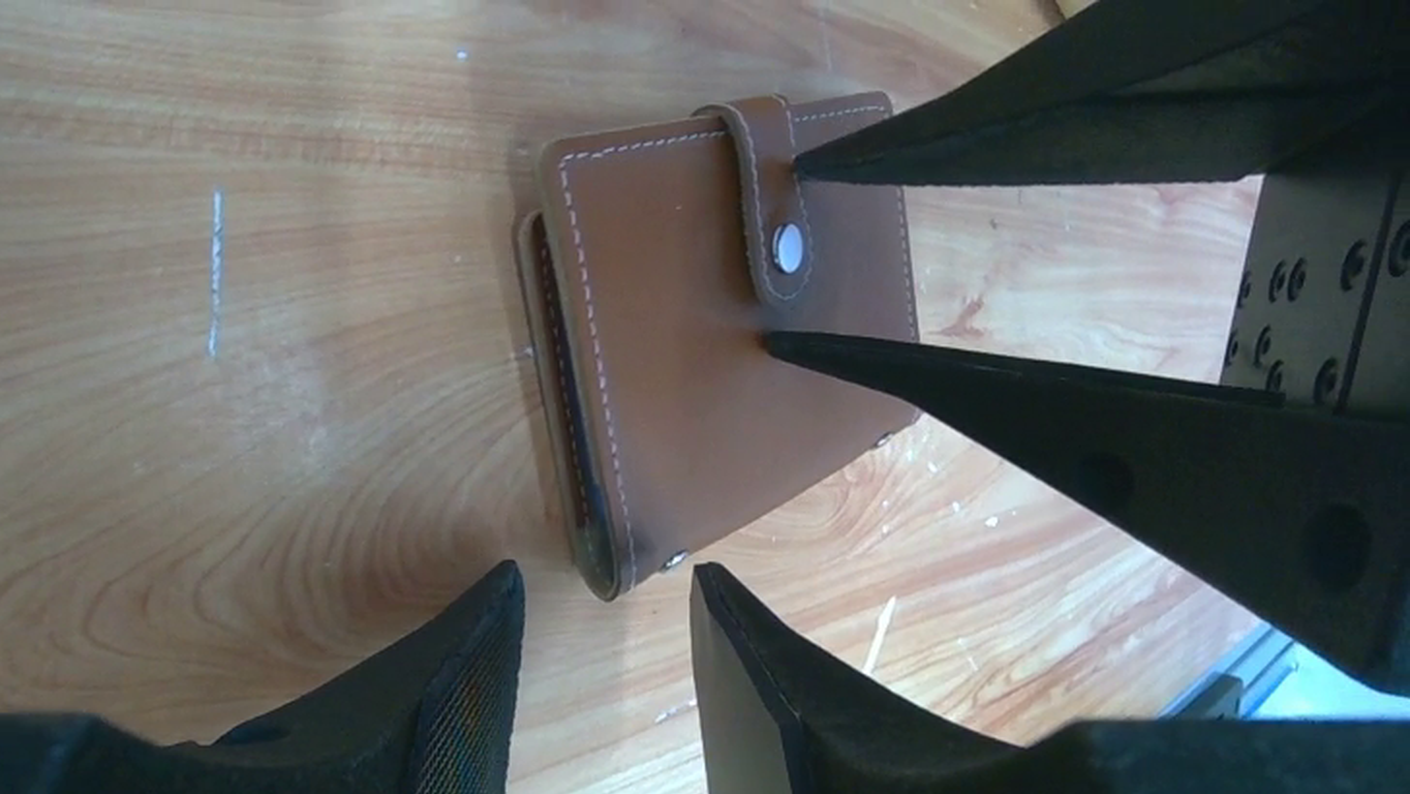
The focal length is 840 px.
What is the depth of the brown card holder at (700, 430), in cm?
16.1
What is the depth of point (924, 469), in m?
0.24
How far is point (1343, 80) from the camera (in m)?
0.10
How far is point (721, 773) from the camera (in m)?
0.11
